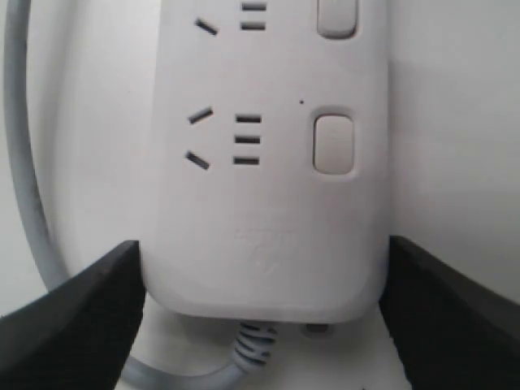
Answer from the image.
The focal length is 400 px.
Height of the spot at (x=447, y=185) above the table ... 0.0 cm
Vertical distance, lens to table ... 13.9 cm
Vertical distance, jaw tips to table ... 1.6 cm
